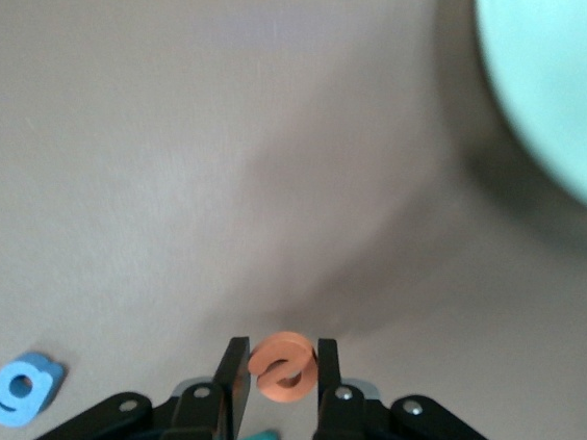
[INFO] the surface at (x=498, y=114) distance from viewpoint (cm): 17.4
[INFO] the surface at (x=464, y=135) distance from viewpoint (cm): 17.6
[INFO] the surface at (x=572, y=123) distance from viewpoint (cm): 16.7
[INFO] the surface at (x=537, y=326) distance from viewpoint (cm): 18.6
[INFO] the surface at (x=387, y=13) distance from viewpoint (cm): 17.2
